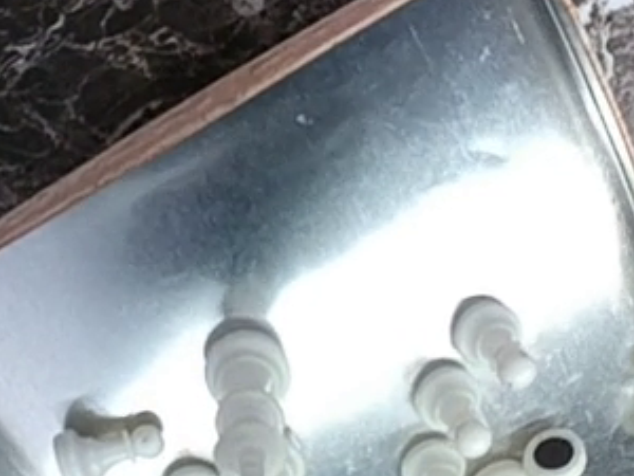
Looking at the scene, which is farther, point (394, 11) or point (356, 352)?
point (356, 352)

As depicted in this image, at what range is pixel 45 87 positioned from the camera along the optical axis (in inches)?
5.47

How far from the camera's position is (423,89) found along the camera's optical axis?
14.7 cm

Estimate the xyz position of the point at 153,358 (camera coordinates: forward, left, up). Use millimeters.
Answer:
(156, 36, -27)

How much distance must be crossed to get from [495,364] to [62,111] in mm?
109

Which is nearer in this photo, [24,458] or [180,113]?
[180,113]

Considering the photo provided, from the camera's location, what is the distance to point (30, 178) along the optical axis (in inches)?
5.66

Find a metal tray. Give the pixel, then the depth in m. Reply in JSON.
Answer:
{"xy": [394, 176], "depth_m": 0.152}

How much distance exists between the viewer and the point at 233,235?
15.1cm

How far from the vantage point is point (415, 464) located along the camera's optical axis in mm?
168

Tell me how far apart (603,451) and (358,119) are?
112 millimetres

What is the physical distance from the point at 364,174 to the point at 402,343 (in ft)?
0.131

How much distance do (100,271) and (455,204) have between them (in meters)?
0.077

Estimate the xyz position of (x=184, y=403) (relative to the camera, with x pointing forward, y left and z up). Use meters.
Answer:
(0.160, 0.029, -0.038)

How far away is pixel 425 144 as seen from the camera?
151mm

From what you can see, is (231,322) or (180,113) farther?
(231,322)

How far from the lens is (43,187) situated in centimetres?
14.5

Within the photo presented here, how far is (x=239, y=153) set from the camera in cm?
14.7
